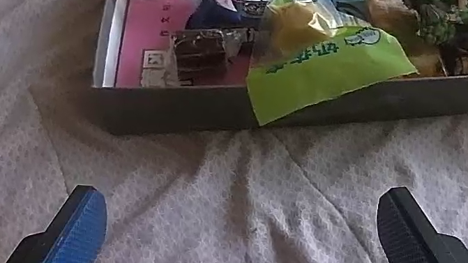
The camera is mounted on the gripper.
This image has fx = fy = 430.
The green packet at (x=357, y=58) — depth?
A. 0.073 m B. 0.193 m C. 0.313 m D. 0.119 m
B.
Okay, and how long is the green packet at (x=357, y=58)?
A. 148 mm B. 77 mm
B.
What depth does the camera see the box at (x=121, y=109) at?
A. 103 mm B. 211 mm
B.
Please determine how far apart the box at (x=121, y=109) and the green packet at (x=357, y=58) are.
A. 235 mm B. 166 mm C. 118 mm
C.
